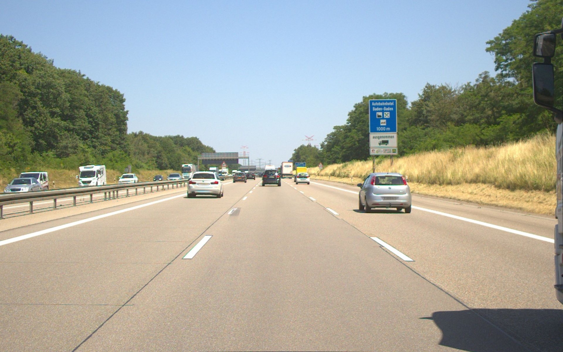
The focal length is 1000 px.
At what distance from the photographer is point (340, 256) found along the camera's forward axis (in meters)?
17.8

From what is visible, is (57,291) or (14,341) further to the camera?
(57,291)

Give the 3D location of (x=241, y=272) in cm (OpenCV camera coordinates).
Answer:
(-57, 149, 1497)

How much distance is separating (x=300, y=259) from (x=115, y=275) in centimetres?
399

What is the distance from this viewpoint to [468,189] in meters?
59.1

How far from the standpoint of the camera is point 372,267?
1575 centimetres

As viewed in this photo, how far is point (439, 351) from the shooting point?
337 inches

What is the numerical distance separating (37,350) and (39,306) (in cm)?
263

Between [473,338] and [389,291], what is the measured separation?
369 cm

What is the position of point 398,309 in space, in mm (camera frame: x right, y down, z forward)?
(1327, 1523, 11262)

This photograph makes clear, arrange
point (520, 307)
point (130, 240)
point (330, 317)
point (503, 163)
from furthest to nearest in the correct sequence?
point (503, 163)
point (130, 240)
point (520, 307)
point (330, 317)

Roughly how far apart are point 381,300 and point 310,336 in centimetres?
277

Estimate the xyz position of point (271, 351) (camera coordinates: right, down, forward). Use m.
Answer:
(-0.06, 1.49, 8.44)

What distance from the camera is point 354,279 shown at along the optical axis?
14.2m

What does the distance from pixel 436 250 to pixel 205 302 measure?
348 inches

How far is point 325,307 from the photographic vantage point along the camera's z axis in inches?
441

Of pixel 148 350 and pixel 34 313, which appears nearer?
pixel 148 350

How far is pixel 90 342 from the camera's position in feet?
29.2

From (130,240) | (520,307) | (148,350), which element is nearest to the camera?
(148,350)

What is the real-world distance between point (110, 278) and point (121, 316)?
368cm

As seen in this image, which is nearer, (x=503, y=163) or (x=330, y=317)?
(x=330, y=317)

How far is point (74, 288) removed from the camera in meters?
12.8

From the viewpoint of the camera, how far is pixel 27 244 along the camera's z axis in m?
20.1
